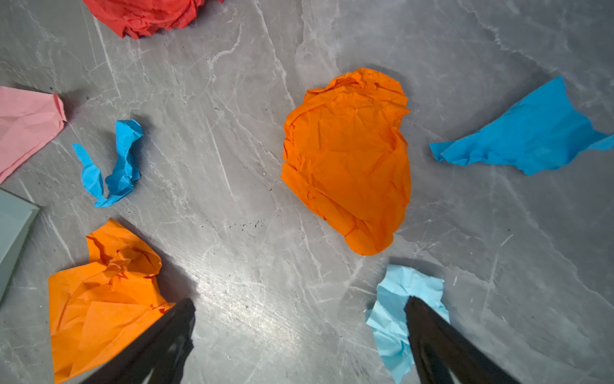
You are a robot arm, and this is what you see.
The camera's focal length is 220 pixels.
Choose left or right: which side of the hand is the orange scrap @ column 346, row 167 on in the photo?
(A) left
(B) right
B
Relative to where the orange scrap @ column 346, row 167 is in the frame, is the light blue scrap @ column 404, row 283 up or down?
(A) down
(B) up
A
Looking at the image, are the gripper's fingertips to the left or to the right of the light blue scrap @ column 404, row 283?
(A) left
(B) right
A
